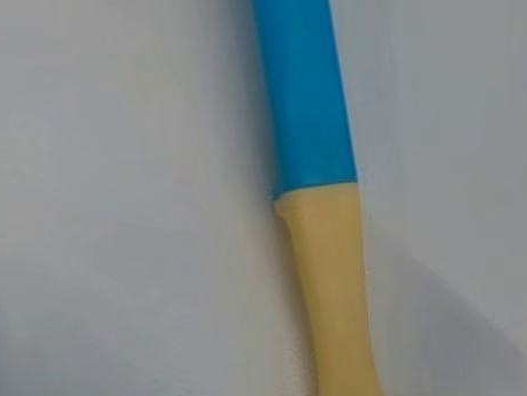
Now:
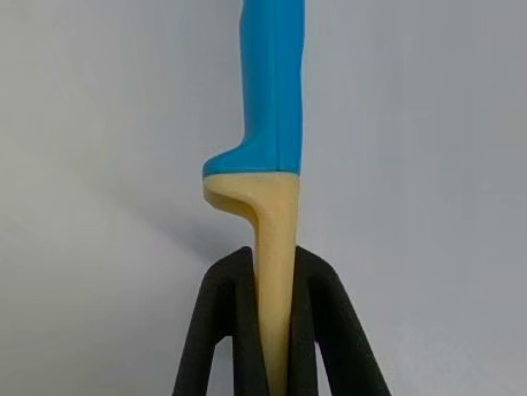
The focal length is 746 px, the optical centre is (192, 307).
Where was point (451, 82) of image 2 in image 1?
[437, 75]
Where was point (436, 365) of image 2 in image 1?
[388, 318]
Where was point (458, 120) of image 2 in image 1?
[439, 108]
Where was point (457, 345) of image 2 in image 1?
[409, 304]
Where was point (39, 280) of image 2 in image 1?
[36, 173]
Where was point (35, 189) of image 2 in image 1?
[46, 92]
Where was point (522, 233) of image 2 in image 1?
[481, 217]
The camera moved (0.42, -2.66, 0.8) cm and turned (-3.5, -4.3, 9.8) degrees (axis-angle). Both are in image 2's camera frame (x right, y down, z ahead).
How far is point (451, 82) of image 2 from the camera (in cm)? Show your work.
In image 1: (437, 75)
Lens distortion: small
Without the rotation = (437, 75) rotated by (3.5, 4.3, -9.8) degrees = (457, -28)
Parallax in y = -28 - 82 = -110 px
Pixels from centre = -28 - 307 = -335 px
Depth = (focal length · move down - pixels from centre · move ahead) / parallax = (746 · (-2.66) - (-335) · 0.8) / (-110) = (-1984.36 - (-268)) / (-110) = -1716.36 / (-110) = 15.6 cm
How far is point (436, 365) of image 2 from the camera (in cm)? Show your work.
In image 1: (388, 318)
Lens distortion: small
Without the rotation = (388, 318) rotated by (3.5, 4.3, -9.8) degrees = (444, 233)
Parallax in y = 233 - 365 = -132 px
Pixels from centre = 233 - 307 = -74 px
Depth = (focal length · move down - pixels from centre · move ahead) / parallax = (746 · (-2.66) - (-74) · 0.8) / (-132) = (-1984.36 - (-59.2)) / (-132) = -1925.16 / (-132) = 14.6 cm
